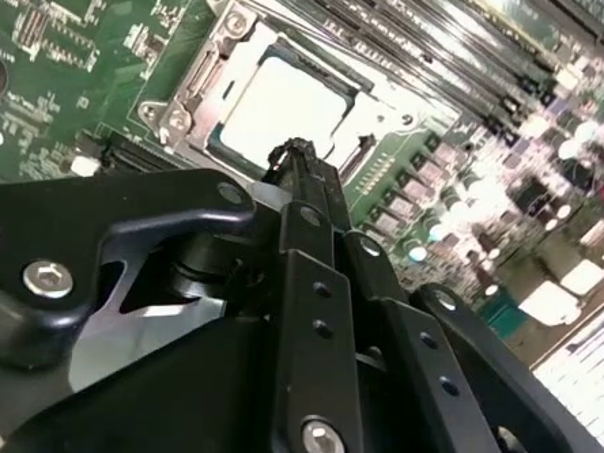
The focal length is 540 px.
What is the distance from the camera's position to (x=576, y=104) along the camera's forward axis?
9.39 inches

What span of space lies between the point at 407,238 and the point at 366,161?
0.155ft

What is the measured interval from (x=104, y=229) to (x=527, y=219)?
9.03 inches

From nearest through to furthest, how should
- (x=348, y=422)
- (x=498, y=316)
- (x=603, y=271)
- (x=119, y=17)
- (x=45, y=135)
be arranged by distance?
(x=348, y=422), (x=119, y=17), (x=45, y=135), (x=603, y=271), (x=498, y=316)

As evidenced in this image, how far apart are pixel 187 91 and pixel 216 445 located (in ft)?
0.57

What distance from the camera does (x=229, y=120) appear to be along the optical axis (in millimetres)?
221

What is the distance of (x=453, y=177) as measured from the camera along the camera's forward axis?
0.25m

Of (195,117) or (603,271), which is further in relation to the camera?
(603,271)

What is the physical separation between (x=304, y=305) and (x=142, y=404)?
0.103 feet

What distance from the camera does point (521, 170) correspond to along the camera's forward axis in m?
0.25

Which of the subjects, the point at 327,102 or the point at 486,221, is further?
the point at 486,221

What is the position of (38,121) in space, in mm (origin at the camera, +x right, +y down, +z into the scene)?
(-113, -45, 223)

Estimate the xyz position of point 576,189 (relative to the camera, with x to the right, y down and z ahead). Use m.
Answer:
(0.128, -0.017, 0.259)

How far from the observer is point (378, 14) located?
20.9 centimetres

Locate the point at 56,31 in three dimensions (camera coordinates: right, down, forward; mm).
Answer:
(-97, -77, 205)

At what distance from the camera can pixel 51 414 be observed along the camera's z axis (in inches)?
2.39

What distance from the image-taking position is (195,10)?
8.10 inches

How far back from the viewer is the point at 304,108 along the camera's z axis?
220mm

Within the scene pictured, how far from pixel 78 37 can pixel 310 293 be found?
0.557 feet

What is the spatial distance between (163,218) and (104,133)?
5.91 inches

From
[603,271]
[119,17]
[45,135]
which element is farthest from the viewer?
[603,271]

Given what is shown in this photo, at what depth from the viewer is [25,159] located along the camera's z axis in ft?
0.76

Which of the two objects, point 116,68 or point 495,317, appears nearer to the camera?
point 116,68
